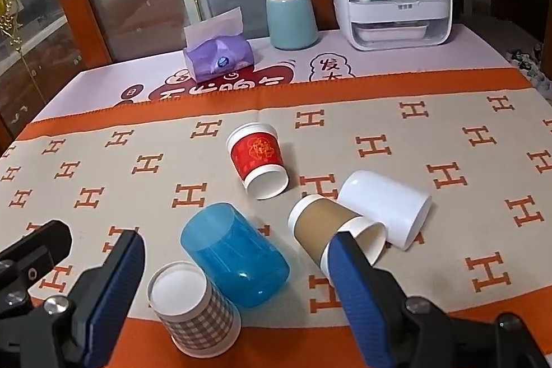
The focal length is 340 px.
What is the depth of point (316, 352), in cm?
26.4
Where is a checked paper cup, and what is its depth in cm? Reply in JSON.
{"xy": [195, 307], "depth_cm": 24.3}
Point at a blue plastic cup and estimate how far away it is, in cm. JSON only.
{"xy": [235, 254], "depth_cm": 30.7}
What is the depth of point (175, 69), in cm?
80.9
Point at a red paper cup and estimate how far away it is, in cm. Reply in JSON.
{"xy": [257, 158], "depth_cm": 40.5}
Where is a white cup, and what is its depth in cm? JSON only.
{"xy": [386, 209], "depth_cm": 31.0}
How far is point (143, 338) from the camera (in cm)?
30.7
